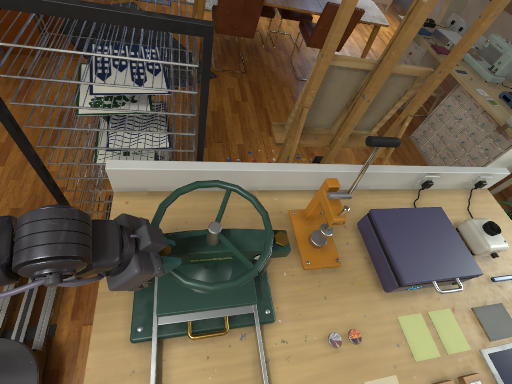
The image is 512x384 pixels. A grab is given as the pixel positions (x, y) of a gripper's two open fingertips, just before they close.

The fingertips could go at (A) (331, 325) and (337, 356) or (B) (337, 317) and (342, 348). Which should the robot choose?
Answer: A

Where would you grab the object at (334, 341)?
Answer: [[332, 327], [336, 353]]

